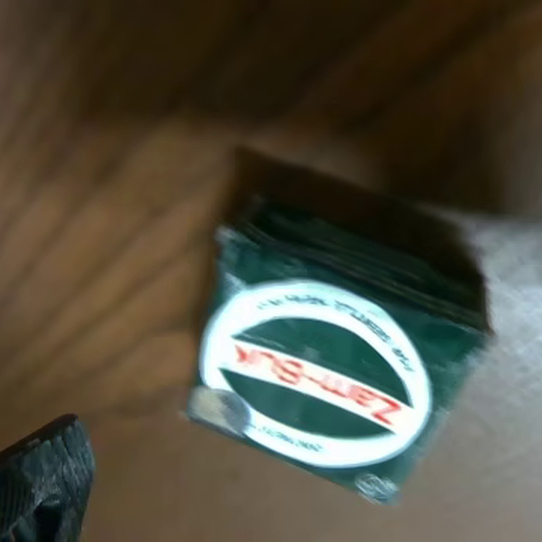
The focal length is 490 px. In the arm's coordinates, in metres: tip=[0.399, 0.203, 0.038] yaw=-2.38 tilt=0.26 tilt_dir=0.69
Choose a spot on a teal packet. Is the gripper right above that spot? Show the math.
Teal packet: at (347, 331)
Where the gripper would land: (352, 377)
Gap right in the picture ≈ -0.001 m
Gap up in the picture ≈ 0.013 m
Picture right, in the arm's axes = (cos(yaw), sin(yaw)) = (cos(-2.38), sin(-2.38)) = (-0.724, -0.690)
Picture up, in the arm's axes = (-sin(yaw), cos(yaw)) = (0.690, -0.724)
Move = gap right × picture right + gap up × picture up = -0.001 × (-0.724, -0.690) + 0.013 × (0.690, -0.724) = (0.010, -0.009) m
New position = tip + move = (0.399, 0.203) + (0.010, -0.009) = (0.409, 0.194) m
Length of the move = √(0.010² + (-0.009)²) = 0.013 m
Lined up (within 0.02 m)? 0.013 < 0.02, so yes
